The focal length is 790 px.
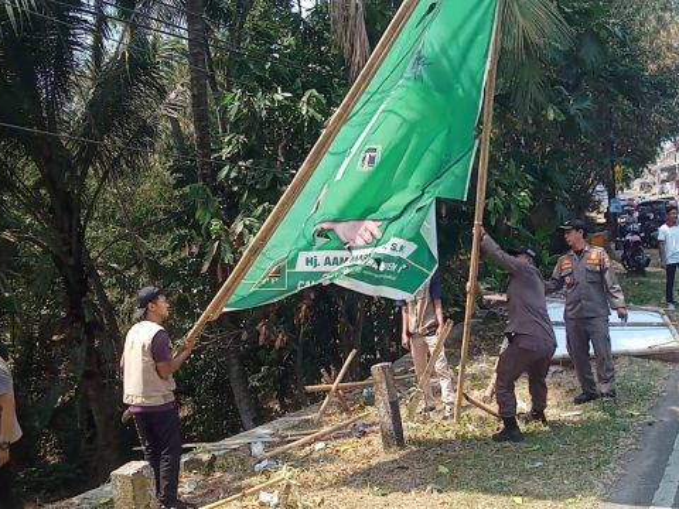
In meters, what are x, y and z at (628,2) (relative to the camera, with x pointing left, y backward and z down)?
(-7.74, -20.67, -6.77)

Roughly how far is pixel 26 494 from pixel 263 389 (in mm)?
3986

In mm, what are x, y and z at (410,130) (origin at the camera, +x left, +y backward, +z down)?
(-538, -5901, -932)

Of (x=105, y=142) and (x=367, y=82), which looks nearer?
(x=367, y=82)

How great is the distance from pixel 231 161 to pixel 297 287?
5.13 meters

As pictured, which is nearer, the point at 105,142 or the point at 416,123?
the point at 416,123

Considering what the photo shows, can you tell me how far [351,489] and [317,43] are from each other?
7.51 metres

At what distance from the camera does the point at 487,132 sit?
588cm

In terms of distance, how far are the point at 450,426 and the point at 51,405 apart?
670 cm

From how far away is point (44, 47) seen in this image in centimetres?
927

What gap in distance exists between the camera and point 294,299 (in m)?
11.1

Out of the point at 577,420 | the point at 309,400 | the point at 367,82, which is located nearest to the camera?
the point at 367,82

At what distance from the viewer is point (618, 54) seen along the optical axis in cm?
1743

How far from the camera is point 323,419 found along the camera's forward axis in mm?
7968

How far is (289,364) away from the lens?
13061 mm

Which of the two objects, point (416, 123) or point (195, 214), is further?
point (195, 214)

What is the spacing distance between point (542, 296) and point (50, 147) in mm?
6567

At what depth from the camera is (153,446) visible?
555 centimetres

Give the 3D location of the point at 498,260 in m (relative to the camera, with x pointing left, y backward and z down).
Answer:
(-1.28, -6.25, 0.05)

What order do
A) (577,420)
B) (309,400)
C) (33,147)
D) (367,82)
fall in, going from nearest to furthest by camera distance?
1. (367,82)
2. (577,420)
3. (33,147)
4. (309,400)

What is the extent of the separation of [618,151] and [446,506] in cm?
2503

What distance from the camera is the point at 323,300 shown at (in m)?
12.6

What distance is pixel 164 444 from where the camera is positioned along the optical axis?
5.52 meters
